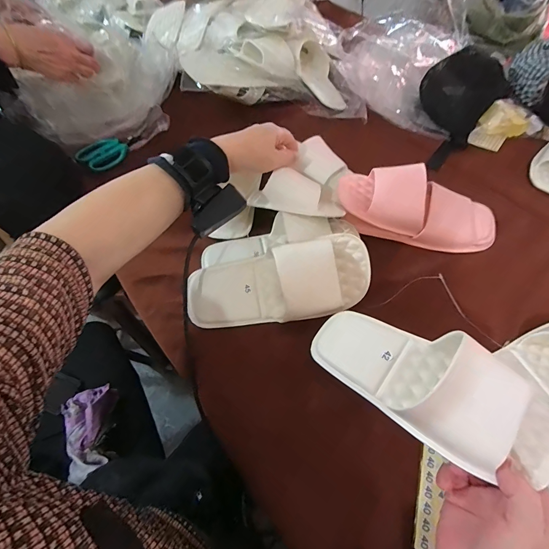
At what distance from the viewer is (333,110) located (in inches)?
26.75

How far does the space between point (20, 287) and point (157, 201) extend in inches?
5.70

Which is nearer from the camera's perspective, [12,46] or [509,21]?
[12,46]

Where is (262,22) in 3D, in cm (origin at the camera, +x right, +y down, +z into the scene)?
(-2.4, -51.4, 65.6)

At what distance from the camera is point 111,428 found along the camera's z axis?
0.63m

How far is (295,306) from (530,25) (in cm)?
262.9

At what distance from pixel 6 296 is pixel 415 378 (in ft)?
1.17

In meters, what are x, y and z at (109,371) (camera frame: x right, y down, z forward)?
(-0.442, 0.262, 0.838)

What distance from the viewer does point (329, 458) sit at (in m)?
0.37

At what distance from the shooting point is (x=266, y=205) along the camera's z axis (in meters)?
0.45

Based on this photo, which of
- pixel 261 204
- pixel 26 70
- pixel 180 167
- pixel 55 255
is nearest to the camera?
pixel 55 255

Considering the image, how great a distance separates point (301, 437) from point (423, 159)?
1.811ft

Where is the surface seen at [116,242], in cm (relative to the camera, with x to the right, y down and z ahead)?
(-15.9, -3.2, 31.8)

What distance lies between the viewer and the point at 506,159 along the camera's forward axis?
1.988 ft

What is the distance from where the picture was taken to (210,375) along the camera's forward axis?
38.8 cm

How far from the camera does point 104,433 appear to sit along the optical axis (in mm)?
624

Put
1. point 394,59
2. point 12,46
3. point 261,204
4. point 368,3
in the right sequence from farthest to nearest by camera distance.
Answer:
point 368,3
point 394,59
point 12,46
point 261,204

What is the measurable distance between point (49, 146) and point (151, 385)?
0.88m

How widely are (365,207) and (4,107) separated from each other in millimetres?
696

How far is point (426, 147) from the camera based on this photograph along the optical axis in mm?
631

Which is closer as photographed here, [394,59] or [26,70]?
[26,70]

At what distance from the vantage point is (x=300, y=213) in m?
0.46

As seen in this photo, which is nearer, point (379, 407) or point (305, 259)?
point (379, 407)
